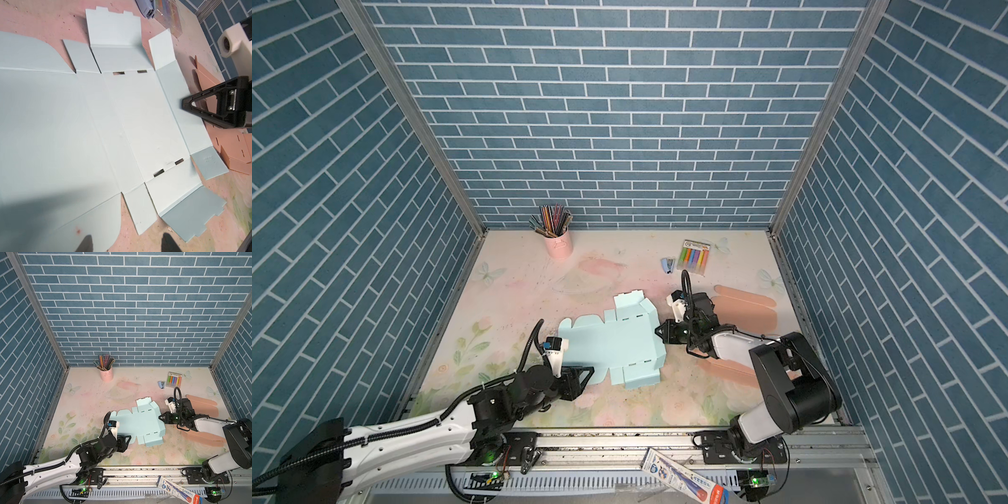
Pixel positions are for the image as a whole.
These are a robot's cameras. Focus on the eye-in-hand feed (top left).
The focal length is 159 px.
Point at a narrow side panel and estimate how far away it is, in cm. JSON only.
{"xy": [188, 131], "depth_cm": 27.1}
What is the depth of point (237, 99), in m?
0.227
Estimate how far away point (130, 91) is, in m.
0.240
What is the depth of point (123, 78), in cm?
24.0
